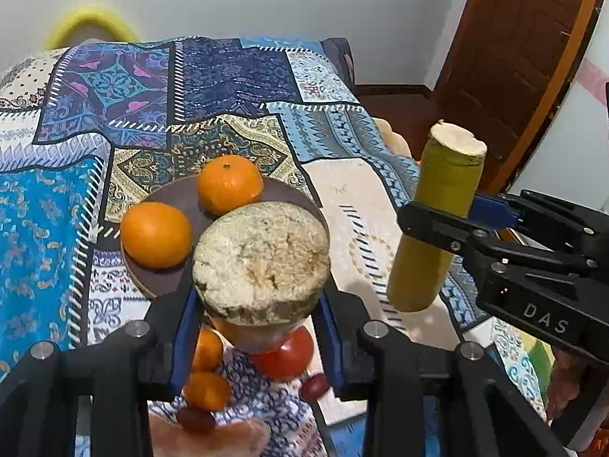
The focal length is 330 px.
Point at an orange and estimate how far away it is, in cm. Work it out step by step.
Pixel: (229, 179)
Edge pixels: (198, 194), (258, 170)
Span in the image = √((258 - 198)² + (194 - 170)²) = 65 px
Physical span ≈ 6.4 cm
Depth = focal length · physical span / span in the image = 330 · 6.4 / 65 = 32.5 cm
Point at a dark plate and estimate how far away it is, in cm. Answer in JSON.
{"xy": [182, 194], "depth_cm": 33.8}
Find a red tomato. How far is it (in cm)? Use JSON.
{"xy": [282, 365], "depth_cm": 20.2}
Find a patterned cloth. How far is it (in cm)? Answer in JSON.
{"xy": [1, 257], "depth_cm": 22.4}
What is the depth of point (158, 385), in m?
0.06
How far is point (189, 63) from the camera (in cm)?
53.9
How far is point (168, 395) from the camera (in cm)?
6.4
